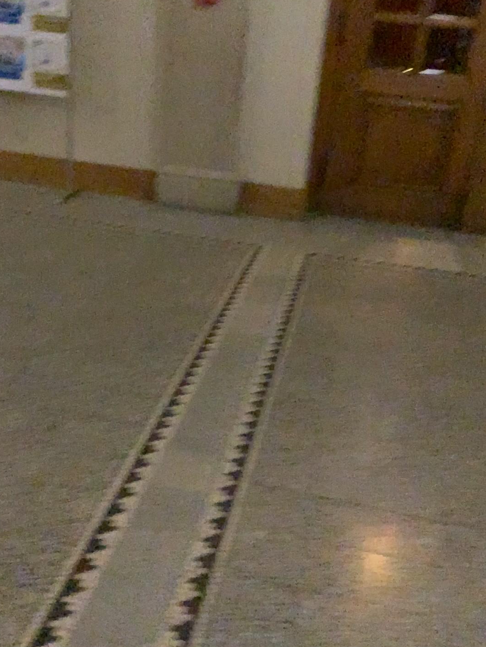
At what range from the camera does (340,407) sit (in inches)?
113

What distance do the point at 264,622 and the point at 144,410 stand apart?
1.04 m

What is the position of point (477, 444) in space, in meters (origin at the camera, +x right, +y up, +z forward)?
(0.86, -0.44, 2.72)

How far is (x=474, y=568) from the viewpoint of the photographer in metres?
2.11

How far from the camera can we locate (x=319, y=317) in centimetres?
366

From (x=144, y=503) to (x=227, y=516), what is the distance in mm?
251

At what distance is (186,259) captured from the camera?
428 cm

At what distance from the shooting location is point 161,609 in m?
1.85

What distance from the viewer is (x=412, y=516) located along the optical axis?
2.29 metres

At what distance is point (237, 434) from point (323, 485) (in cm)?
39

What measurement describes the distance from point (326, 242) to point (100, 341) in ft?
7.08

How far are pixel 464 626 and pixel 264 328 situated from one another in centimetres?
180

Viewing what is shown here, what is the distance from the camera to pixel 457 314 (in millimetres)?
3874

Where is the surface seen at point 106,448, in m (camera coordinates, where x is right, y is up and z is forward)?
(-0.46, -0.42, 2.47)

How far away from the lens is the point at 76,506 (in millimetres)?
2171

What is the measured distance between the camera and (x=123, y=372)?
116 inches

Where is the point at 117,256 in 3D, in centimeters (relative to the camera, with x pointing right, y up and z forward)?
(-73, 39, 421)
